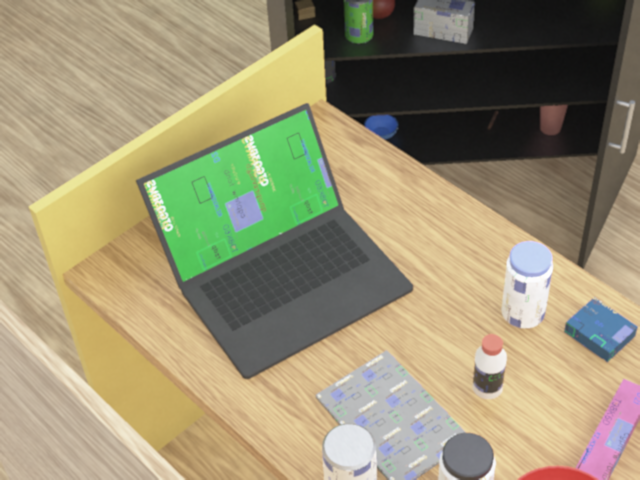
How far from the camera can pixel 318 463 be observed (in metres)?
1.680

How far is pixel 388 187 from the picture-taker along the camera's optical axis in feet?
6.717

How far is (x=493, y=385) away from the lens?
1715 mm

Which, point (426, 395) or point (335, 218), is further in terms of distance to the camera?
point (335, 218)

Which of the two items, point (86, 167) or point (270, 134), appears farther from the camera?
point (86, 167)

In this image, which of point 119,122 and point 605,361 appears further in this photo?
point 119,122

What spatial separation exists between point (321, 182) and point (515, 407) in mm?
515

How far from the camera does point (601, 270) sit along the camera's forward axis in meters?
2.750

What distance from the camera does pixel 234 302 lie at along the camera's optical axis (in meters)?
1.871

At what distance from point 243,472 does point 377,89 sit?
1.052m

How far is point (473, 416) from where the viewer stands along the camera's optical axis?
5.650 ft

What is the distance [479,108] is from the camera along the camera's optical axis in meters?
2.872

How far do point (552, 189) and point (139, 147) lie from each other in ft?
4.440

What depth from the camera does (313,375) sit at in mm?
1784

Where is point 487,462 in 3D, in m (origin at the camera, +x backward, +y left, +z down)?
(-1.500, -0.218, 0.289)

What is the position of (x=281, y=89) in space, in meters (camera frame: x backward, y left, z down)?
(-2.108, 0.070, -0.275)

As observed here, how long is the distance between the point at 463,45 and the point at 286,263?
1043 millimetres
